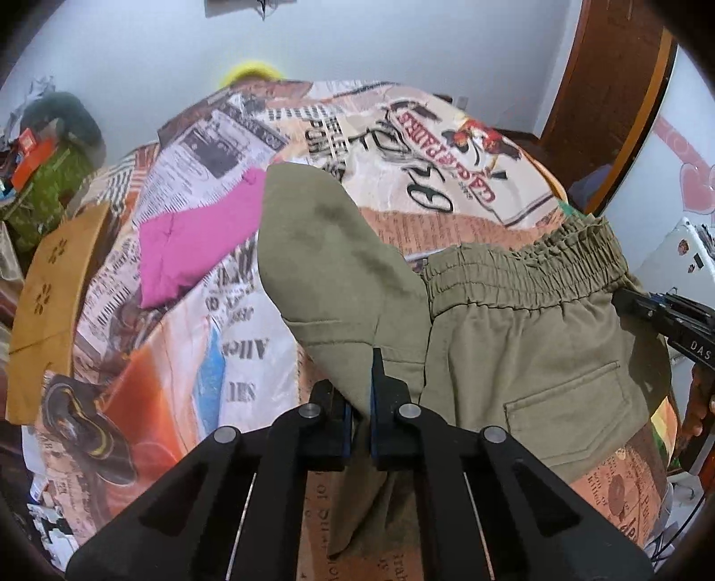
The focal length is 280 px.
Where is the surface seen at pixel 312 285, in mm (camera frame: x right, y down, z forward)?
(-18, -1, 104)

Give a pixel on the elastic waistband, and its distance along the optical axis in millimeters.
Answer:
[523, 272], 183 millimeters

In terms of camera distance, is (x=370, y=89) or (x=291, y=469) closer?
(x=291, y=469)

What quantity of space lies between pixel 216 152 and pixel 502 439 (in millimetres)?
570

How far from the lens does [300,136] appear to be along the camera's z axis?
1.440 ft

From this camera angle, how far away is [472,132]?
422 mm

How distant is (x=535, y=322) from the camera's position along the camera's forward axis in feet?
0.526

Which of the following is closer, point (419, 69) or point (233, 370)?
point (233, 370)

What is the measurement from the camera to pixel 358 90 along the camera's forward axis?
0.511 m

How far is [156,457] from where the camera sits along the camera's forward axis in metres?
0.166

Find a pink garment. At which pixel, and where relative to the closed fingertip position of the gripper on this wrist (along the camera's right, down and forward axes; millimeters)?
(192,241), offset (-220, -96, 182)

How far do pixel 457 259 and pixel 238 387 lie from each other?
0.606ft

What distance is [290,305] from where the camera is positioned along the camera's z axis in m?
0.103

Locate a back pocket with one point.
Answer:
(576,402)

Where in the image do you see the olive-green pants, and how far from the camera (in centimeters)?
(527, 339), 15.2 centimeters

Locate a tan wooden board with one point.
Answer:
(53, 294)

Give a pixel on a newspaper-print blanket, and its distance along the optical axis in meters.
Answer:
(402,148), 0.435 meters

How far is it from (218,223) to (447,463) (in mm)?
371

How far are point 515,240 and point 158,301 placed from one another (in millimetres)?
469

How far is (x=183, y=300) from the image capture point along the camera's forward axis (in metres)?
0.235

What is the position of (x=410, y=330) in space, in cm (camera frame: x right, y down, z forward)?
(2.8, 2.4, 15.0)

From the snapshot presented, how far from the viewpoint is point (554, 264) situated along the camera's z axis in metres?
0.184

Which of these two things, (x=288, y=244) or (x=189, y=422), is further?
(x=189, y=422)
